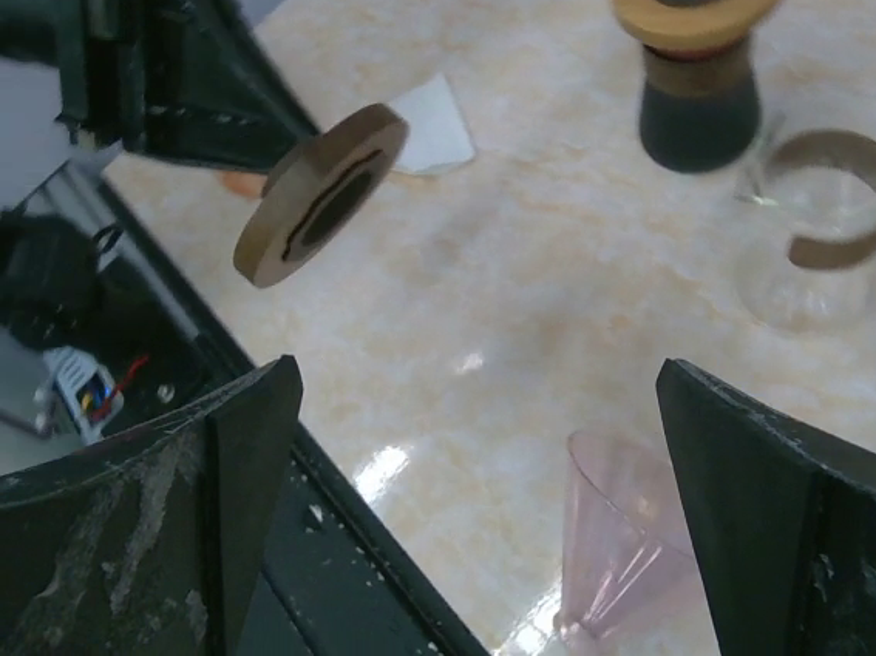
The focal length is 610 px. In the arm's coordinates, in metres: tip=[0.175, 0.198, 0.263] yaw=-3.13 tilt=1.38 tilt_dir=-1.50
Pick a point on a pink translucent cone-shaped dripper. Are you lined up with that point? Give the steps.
Pink translucent cone-shaped dripper: pixel (626, 539)
Where the gripper would land, going straight down: (610, 517)
Error right in the image ≈ 0.008 m
Error up in the image ≈ -0.012 m
Image right, in the arm's axes = (cos(yaw), sin(yaw)) = (cos(-3.13), sin(-3.13)) = (-1.000, -0.012)
Image up, in the arm's axes = (-sin(yaw), cos(yaw)) = (0.012, -1.000)
Move = error right × image right + error up × image up = 0.008 × (-1.000, -0.012) + (-0.012) × (0.012, -1.000) = (-0.008, 0.012) m
Target = tip + move = (0.175, 0.198) + (-0.008, 0.012) = (0.167, 0.210) m
Distance to move = √((-0.008)² + 0.012²) = 0.014 m
Lined up (within 0.02 m)? 0.014 < 0.02, so yes
